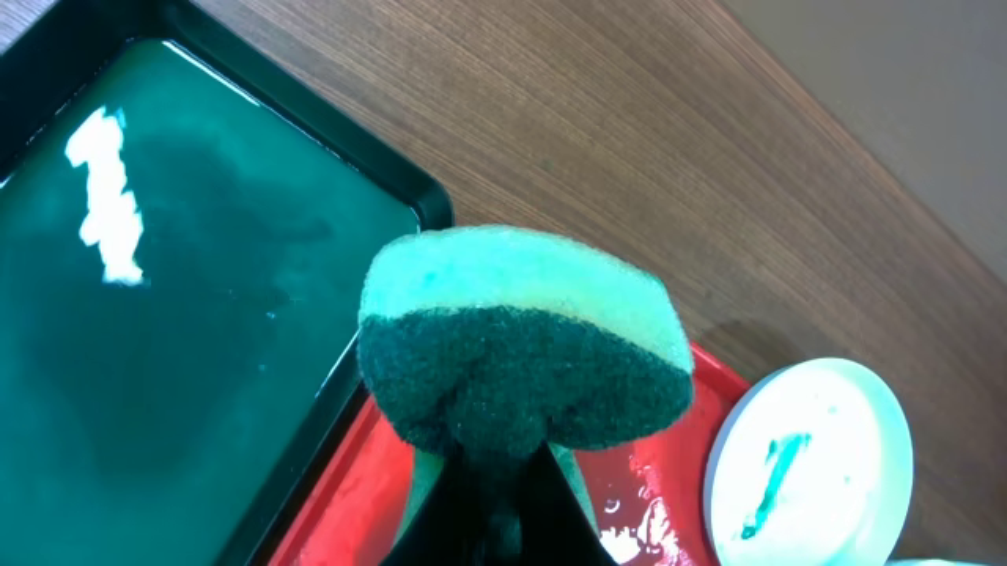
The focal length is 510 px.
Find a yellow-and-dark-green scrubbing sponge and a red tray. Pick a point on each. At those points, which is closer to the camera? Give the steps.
Yellow-and-dark-green scrubbing sponge: pixel (523, 346), depth ≈ 7.3 cm
Red tray: pixel (645, 474), depth ≈ 33.9 cm
Comparison: 7.3 < 33.9
Answer: yellow-and-dark-green scrubbing sponge
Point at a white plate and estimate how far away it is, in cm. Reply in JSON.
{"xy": [812, 437], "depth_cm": 37.6}
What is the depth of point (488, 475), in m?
0.081
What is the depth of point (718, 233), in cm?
38.4
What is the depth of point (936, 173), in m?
0.465
